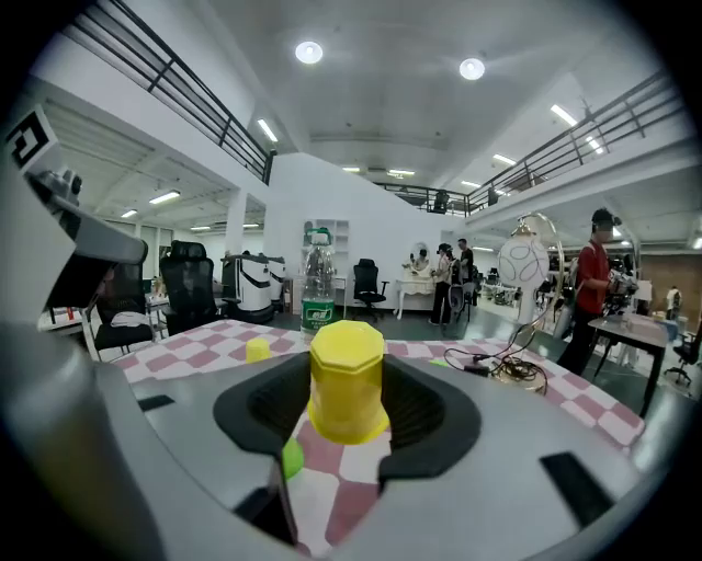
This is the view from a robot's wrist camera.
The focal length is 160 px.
Q: distance camera the spot at pixel (391, 146)
Answer in cm.
A: Somewhere near 537 centimetres.
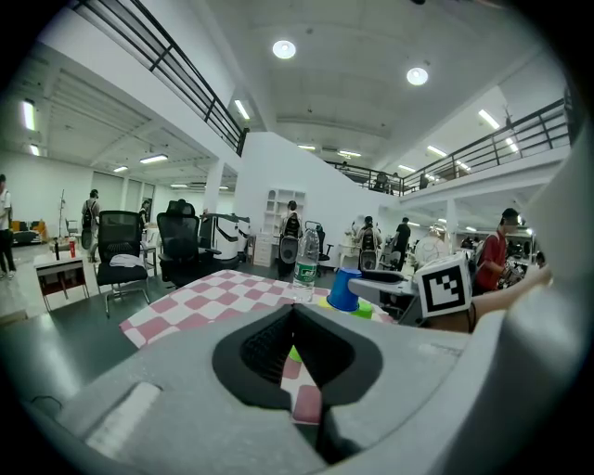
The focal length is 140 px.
Q: distance camera the spot at pixel (264, 176)
Answer in cm.
A: Somewhere near 354 centimetres.
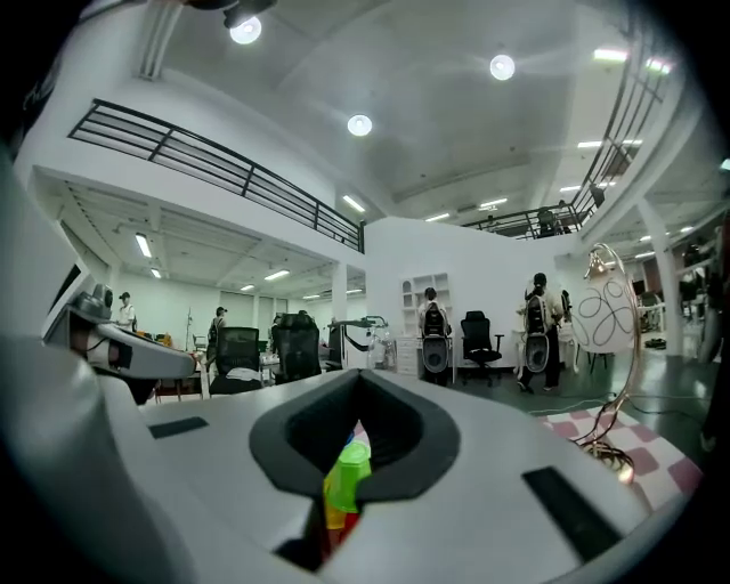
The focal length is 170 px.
Q: distance camera the spot at pixel (416, 300)
Answer in cm.
A: Somewhere near 330 centimetres.
